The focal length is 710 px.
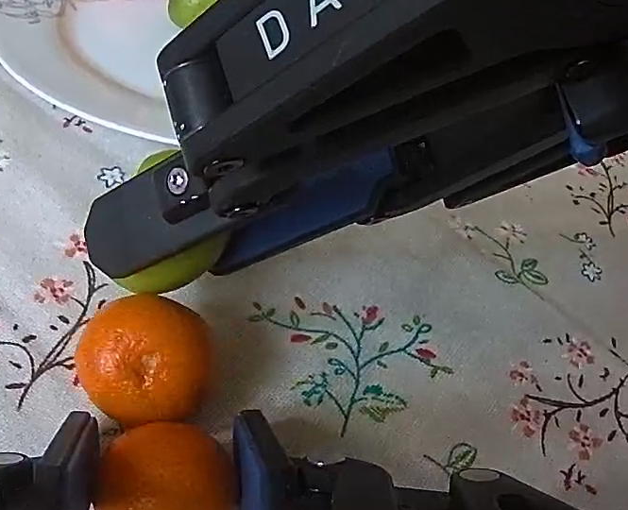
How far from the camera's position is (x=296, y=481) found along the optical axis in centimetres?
11.0

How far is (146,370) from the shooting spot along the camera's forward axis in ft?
0.510

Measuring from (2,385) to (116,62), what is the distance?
0.146 metres

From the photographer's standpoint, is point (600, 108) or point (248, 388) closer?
point (600, 108)

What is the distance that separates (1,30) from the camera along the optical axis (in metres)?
0.244

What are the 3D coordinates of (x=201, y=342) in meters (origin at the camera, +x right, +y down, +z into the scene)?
(-0.026, 0.021, 0.164)

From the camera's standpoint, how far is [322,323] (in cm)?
20.2

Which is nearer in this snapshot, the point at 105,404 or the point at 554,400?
the point at 105,404

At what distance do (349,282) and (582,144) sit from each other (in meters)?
0.118

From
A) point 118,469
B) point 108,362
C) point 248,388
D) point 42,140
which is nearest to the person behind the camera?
point 118,469

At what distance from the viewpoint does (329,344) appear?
198mm

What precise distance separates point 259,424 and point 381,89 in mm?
76

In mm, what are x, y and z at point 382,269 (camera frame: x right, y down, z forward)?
(22, 5, 220)

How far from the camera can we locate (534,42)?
8.0 centimetres

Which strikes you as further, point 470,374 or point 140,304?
point 470,374

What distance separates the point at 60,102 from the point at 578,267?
7.40 inches

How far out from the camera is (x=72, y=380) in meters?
0.174

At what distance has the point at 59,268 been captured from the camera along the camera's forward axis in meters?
0.196

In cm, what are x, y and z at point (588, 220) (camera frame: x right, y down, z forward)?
(10.9, -1.3, 26.4)

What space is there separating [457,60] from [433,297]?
140 millimetres

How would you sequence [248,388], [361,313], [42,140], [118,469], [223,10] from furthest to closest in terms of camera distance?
[42,140] → [361,313] → [248,388] → [118,469] → [223,10]

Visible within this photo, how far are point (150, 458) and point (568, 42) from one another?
4.08 inches

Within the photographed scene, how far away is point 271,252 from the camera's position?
173mm
